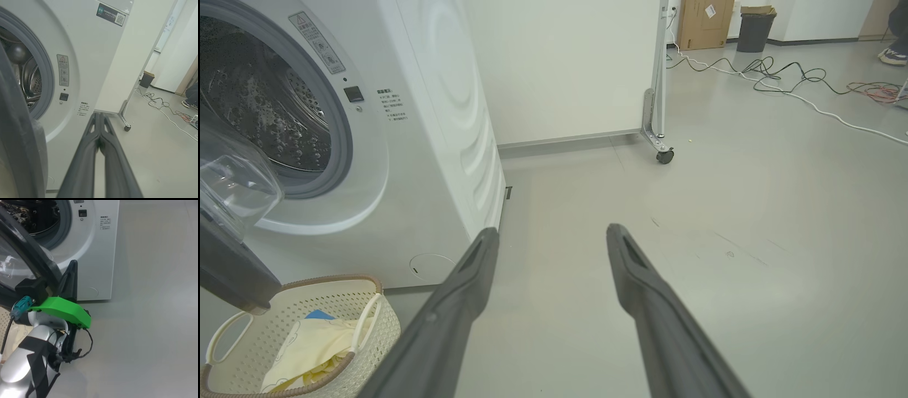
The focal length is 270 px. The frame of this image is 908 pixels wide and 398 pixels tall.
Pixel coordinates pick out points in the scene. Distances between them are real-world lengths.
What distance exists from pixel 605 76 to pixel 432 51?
0.68 metres

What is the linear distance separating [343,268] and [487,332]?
355mm

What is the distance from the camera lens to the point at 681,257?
67.3 cm

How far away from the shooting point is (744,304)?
0.56 meters

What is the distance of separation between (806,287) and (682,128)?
854 millimetres

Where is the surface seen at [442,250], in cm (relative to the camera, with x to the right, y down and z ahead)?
(-23.1, 11.0, 58.2)

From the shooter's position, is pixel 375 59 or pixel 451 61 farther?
pixel 451 61

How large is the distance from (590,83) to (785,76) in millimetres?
1515

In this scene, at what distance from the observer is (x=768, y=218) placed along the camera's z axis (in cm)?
74.0

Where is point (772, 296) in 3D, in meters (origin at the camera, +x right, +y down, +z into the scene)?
(0.461, 0.202, 0.564)

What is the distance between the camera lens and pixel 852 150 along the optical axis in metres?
0.94

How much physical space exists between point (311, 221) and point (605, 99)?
0.94 m

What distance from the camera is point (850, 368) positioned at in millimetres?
439

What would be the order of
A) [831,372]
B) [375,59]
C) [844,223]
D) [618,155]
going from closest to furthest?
[375,59] → [831,372] → [844,223] → [618,155]

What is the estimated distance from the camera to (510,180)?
105.5 cm

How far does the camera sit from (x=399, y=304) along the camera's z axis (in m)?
0.65

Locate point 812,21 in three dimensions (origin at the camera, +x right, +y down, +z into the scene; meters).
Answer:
(2.199, -1.510, 2.194)

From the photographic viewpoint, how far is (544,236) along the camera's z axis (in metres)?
0.79

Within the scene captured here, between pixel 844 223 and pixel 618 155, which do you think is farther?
pixel 618 155

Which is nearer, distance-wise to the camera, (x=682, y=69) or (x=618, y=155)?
(x=618, y=155)

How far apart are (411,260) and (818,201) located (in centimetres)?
109.3

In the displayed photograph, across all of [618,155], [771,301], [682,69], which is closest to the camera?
[771,301]

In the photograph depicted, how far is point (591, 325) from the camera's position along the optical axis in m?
0.56
